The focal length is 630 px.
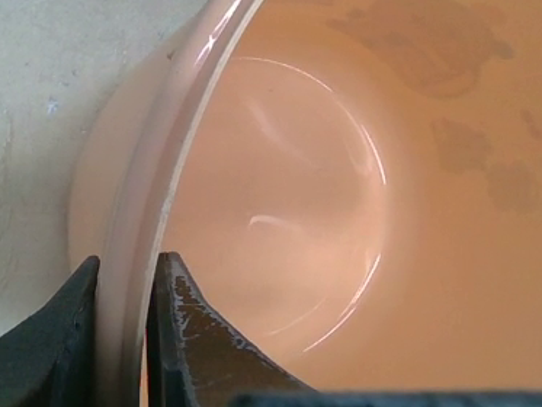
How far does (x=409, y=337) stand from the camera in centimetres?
26.4

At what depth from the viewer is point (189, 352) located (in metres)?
0.087

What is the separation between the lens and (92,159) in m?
0.321

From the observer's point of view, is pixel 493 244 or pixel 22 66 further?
pixel 22 66

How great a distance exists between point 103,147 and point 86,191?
0.025 m

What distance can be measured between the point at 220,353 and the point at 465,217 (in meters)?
0.198

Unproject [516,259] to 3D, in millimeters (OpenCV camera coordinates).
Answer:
(92, 21, 258)

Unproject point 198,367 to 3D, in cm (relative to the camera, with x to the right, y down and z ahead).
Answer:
(-1.0, 2.1, 8.2)

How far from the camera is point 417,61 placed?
0.250 meters

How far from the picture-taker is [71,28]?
320 millimetres

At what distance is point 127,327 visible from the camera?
10.6 centimetres

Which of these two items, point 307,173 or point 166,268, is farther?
point 307,173

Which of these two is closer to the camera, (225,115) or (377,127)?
(225,115)

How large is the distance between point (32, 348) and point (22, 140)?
9.67 inches

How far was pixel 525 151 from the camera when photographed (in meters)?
0.253

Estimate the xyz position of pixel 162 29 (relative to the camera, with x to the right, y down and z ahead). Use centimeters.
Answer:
(-6.4, -10.1, 35.4)

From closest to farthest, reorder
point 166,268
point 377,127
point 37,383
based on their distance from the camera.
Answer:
point 37,383 → point 166,268 → point 377,127

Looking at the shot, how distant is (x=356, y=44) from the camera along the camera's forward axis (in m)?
0.250

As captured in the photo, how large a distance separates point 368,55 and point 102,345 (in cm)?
18.2

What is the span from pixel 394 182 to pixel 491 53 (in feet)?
0.214

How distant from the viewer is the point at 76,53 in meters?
0.322

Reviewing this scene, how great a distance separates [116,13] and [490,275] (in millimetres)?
229

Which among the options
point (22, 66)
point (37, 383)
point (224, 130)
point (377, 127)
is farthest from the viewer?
point (22, 66)
